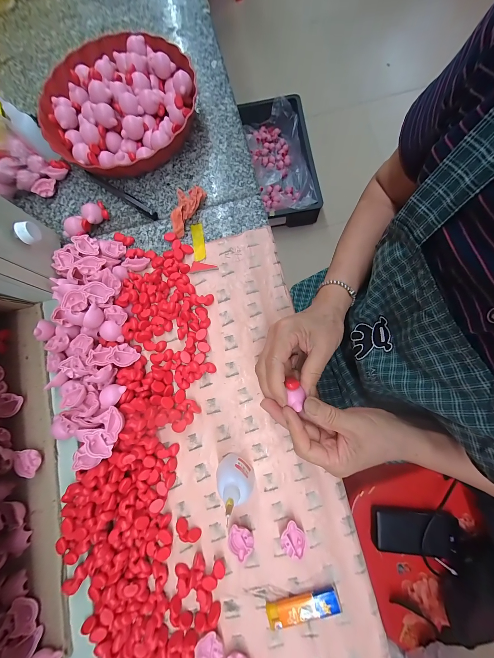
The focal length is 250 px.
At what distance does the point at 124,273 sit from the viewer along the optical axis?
1.184 feet

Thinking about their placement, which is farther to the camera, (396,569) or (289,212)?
(289,212)

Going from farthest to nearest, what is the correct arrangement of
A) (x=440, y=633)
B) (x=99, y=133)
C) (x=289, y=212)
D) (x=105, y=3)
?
1. (x=289, y=212)
2. (x=105, y=3)
3. (x=440, y=633)
4. (x=99, y=133)

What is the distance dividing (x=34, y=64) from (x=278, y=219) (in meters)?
0.870

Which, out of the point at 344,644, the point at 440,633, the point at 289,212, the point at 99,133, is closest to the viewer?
the point at 344,644

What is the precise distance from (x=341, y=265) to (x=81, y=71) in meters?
0.513

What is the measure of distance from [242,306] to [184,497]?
0.253 meters

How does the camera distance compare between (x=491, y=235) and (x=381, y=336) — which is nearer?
(x=491, y=235)

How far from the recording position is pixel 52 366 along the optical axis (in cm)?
33.5

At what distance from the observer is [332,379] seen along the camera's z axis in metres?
0.404

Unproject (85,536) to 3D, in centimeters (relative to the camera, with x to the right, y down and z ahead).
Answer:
(-18.6, 23.8, 28.3)

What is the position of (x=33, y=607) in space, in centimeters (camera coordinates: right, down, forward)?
(-24.5, 31.9, 28.3)

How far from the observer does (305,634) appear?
26.9cm

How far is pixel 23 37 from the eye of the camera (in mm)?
509

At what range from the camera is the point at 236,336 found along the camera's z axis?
1.099ft

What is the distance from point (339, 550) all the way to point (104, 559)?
0.864 ft

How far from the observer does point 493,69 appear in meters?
0.157

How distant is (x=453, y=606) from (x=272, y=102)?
1.794 metres

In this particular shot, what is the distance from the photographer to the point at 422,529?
0.483 metres

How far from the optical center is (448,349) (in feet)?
0.671

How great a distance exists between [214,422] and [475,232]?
311 millimetres

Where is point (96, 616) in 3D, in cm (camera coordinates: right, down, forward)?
(-17.2, 32.7, 28.1)
